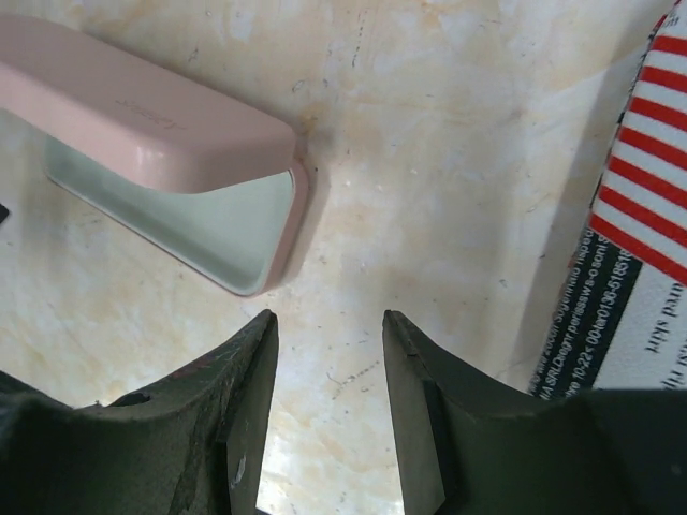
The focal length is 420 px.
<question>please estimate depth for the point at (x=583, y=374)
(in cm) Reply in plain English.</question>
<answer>The estimated depth of the point at (x=583, y=374) from the camera is 12 cm.</answer>
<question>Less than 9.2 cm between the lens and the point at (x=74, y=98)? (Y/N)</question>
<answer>N</answer>
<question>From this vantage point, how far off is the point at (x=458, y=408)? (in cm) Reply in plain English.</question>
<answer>The point at (x=458, y=408) appears at a camera distance of 6 cm.</answer>
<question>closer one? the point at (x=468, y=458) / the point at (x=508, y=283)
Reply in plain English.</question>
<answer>Of the two, the point at (x=468, y=458) and the point at (x=508, y=283), the one nearest the camera is the point at (x=468, y=458).</answer>
